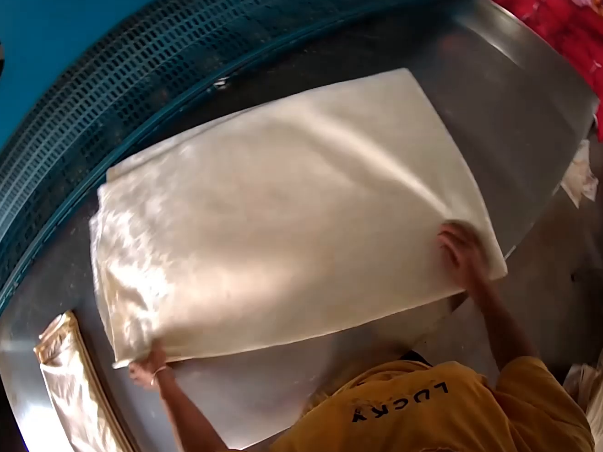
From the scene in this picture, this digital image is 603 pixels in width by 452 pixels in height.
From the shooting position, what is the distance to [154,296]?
54.1cm

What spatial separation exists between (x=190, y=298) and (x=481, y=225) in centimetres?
61.9

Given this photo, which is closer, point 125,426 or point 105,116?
point 125,426

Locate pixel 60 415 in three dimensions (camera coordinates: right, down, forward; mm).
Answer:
(-711, 558, 456)

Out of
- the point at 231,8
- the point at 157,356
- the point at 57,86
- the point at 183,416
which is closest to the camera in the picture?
the point at 183,416

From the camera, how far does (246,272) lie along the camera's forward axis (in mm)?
527

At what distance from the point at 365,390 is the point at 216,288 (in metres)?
0.352

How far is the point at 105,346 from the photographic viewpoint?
0.547 meters

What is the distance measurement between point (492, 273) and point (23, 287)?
1.435 meters

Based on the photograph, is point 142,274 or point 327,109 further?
point 327,109

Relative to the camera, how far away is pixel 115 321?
1.820 feet

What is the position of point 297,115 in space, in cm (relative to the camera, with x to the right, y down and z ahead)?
(-0.5, -26.1, 63.4)

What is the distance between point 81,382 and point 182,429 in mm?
421

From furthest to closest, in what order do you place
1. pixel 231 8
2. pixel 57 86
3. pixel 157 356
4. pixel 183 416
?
pixel 231 8, pixel 57 86, pixel 157 356, pixel 183 416

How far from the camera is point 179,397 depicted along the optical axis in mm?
397

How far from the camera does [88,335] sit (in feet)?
1.864

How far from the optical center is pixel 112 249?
1.953ft

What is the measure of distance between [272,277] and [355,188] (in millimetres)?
251

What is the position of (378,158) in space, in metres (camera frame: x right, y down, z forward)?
(0.169, -0.148, 0.586)

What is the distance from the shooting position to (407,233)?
54.4cm

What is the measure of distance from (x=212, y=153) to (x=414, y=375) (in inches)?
23.29

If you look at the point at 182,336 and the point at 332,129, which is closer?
the point at 182,336

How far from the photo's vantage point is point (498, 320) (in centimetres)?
37.9
